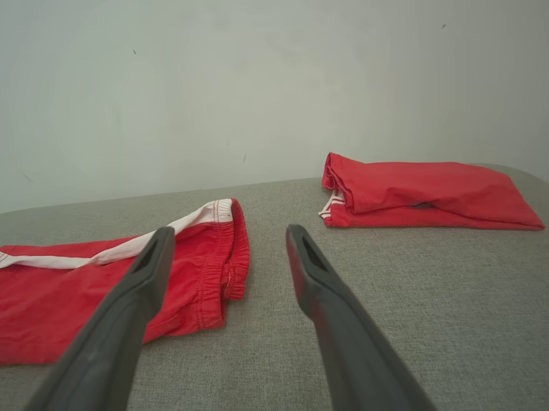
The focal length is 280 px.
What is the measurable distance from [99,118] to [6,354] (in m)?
0.413

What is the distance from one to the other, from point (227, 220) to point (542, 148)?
608 millimetres

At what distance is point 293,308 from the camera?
0.695 feet

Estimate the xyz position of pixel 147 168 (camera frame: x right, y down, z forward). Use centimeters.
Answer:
(-24.0, -7.0, 50.8)

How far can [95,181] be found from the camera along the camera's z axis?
0.513 m

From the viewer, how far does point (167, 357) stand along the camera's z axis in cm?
18.1

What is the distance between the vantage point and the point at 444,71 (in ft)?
1.626

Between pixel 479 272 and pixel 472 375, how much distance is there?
93 millimetres

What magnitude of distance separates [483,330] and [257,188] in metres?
0.254

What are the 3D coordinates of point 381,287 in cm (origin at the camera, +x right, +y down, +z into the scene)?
(8.1, 6.3, 22.7)

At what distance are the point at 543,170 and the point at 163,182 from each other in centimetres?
70.4

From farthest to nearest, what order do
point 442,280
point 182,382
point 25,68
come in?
point 25,68, point 442,280, point 182,382

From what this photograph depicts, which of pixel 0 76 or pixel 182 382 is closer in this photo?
pixel 182 382

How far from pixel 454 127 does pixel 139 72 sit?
1.818ft

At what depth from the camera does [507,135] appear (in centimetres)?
53.5

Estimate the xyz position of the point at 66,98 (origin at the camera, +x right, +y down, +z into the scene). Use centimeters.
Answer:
(-36.3, -18.9, 44.5)

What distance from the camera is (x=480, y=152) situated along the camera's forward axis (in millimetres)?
553

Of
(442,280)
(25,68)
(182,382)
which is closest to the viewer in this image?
(182,382)

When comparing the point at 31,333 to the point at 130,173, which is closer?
the point at 31,333

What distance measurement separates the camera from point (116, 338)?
61mm

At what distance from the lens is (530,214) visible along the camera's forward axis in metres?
0.287

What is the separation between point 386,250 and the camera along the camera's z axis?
0.262 m

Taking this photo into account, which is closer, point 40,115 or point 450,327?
point 450,327
